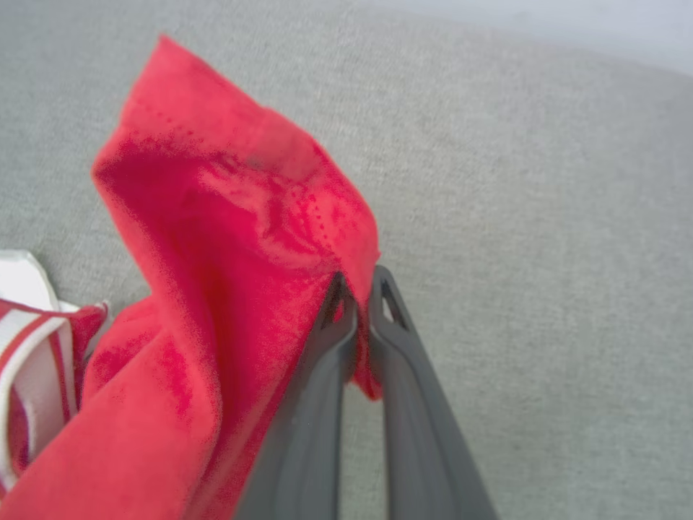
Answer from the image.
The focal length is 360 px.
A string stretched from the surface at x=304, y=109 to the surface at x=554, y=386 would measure twenty-one centimetres.
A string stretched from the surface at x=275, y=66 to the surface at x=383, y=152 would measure nine centimetres.
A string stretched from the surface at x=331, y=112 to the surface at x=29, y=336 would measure eighteen centimetres.
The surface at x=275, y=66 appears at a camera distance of twenty-three centimetres.
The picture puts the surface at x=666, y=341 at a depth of eighteen centimetres.
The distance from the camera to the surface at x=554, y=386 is seventeen centimetres.
